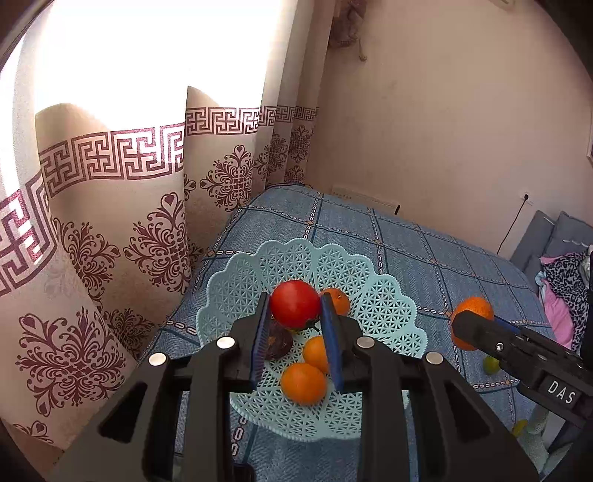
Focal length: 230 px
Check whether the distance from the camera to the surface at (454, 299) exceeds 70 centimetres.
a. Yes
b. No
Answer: b
